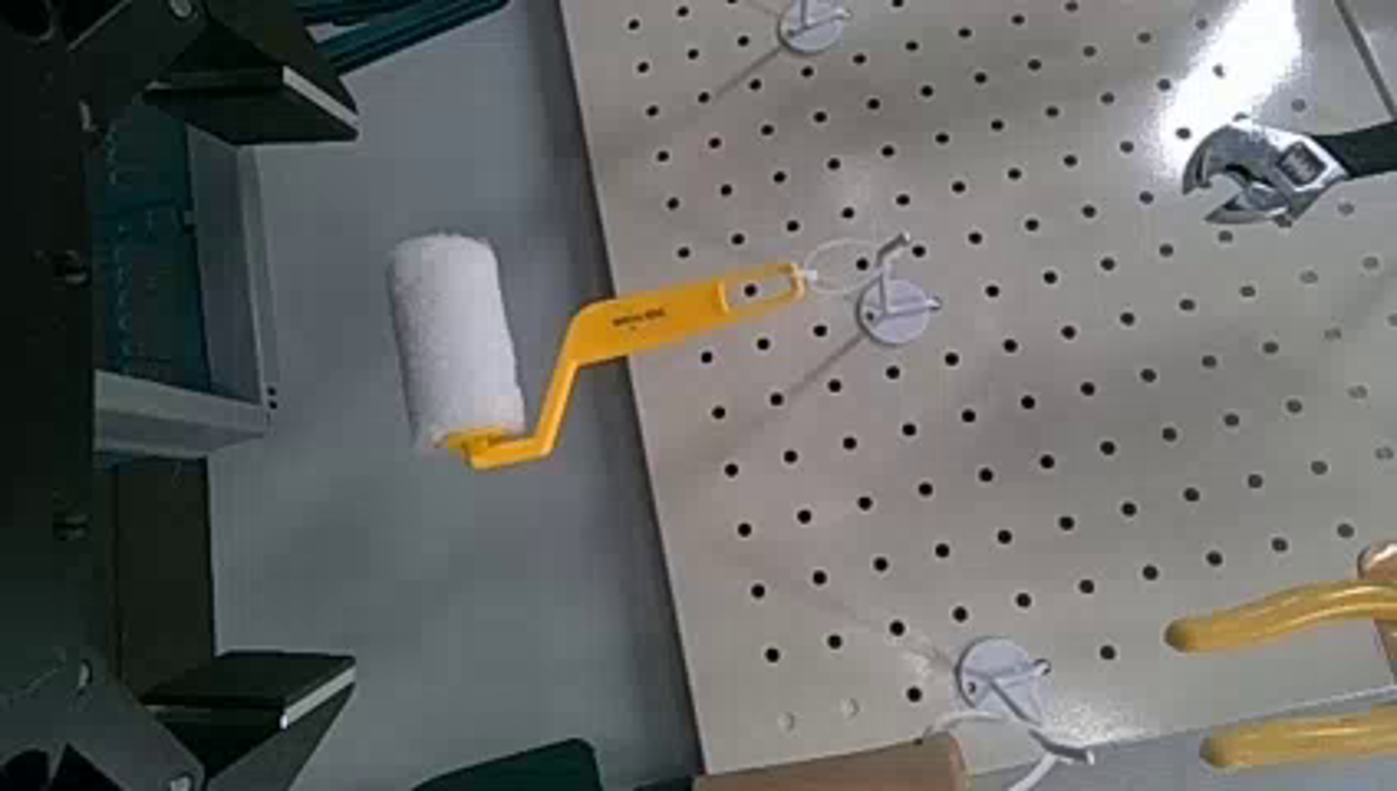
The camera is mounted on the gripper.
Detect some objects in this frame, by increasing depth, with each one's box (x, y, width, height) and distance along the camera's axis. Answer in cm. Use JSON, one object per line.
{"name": "yellow handled pliers", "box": [1166, 541, 231, 230], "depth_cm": 23.2}
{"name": "yellow paint roller", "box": [389, 234, 418, 237], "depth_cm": 25.9}
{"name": "white pegboard", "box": [563, 0, 834, 771], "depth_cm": 33.2}
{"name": "white hook", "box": [857, 234, 85, 112], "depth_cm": 35.1}

